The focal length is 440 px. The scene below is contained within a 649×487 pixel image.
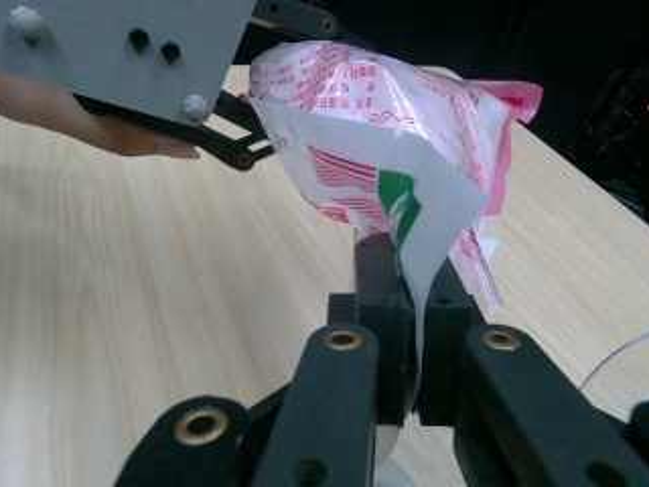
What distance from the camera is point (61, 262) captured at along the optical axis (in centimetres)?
30.0

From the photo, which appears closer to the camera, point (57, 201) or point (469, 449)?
point (469, 449)

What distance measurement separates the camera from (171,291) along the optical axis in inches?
11.69

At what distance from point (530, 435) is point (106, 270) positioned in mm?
301

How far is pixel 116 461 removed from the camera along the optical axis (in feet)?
0.723

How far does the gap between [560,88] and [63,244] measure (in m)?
1.545

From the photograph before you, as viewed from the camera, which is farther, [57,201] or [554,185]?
[554,185]

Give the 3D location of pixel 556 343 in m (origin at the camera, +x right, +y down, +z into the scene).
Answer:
(0.174, 0.075, 0.317)

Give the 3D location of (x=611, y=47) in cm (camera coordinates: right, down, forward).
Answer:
(86.6, -59.2, 126.0)

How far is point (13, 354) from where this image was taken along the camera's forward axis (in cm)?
25.2

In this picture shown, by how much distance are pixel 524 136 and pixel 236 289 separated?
1.464 ft

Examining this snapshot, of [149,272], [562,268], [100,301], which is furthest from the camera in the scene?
[562,268]

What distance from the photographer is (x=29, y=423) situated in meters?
0.228

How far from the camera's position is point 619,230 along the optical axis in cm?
44.2

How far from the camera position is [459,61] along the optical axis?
1497 mm

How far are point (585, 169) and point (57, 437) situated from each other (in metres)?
1.980

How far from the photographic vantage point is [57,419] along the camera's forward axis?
0.231m

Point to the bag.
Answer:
[384, 112]
